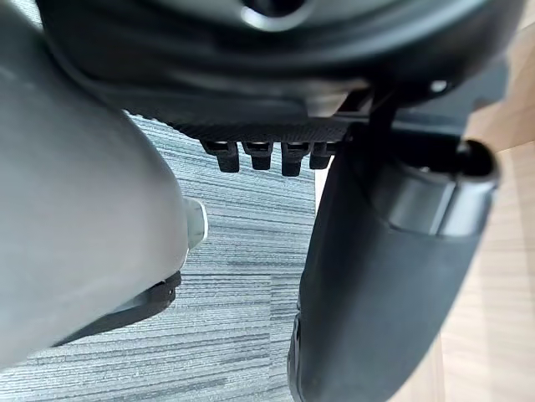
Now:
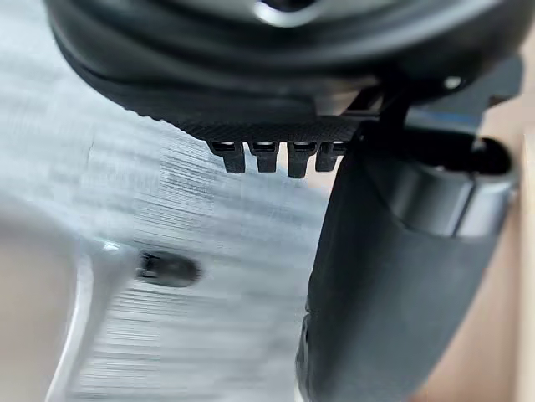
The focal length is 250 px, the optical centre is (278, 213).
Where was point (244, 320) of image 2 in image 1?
[250, 277]
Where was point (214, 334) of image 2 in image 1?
[219, 299]
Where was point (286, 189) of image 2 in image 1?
hidden
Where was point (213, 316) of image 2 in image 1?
[214, 279]
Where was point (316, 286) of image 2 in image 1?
on the gripper
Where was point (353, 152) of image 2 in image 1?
on the gripper
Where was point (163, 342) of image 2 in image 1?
[161, 317]
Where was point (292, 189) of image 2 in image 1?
hidden
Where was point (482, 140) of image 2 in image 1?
on the gripper
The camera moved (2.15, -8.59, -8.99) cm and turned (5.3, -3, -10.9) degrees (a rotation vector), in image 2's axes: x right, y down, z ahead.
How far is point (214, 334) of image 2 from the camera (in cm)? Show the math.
In image 1: (219, 299)
Lens distortion: small
With the camera's turn undone = (219, 299) rotated by (-5.3, 3, 10.9) degrees = (213, 312)
Disparity in y = 312 - 334 = -22 px
Pixels from centre = 312 - 213 = 99 px
Depth = (focal length · move down - pixels from centre · move ahead) / disparity = (250 · (-8.59) - 99 · (-8.99)) / (-22) = (-2147.5 - (-890.01)) / (-22) = -1257.49 / (-22) = 57.2 cm
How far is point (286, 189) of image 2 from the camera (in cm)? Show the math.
In image 1: hidden, so can't triangulate
Depth ≈ 70.7 cm
